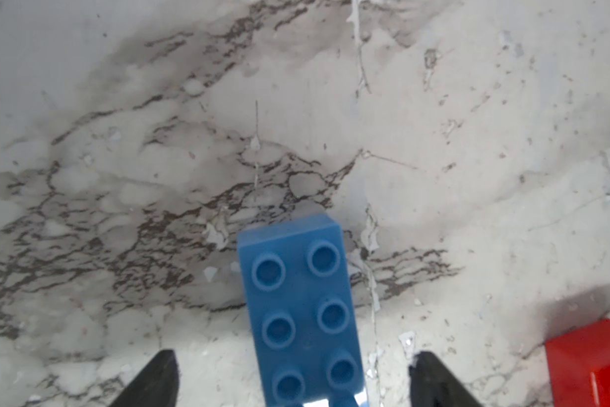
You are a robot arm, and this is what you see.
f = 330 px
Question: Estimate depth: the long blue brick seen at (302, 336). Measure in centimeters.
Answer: 9.6

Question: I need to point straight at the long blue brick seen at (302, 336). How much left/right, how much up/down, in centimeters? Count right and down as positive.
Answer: (0.3, -0.6)

